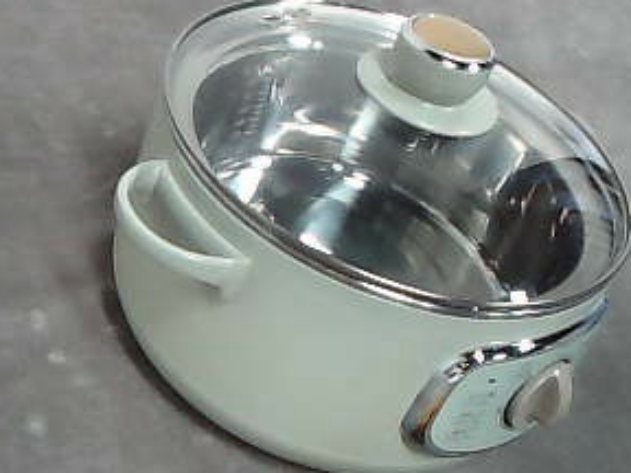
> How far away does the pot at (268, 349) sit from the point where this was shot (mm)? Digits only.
435
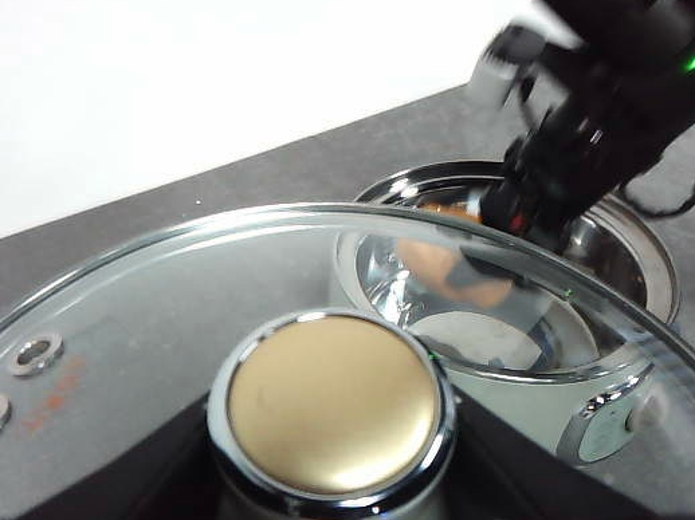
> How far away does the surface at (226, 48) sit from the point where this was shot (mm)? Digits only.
700
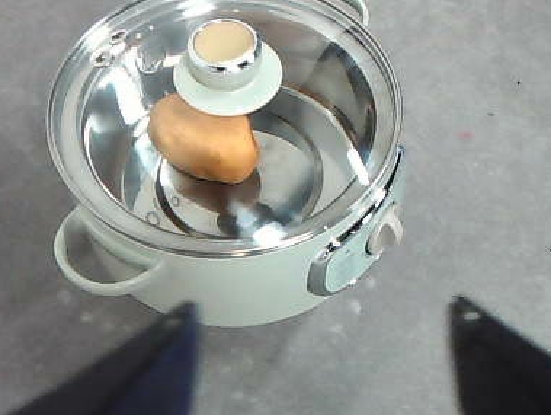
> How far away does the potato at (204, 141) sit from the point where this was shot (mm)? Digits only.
476
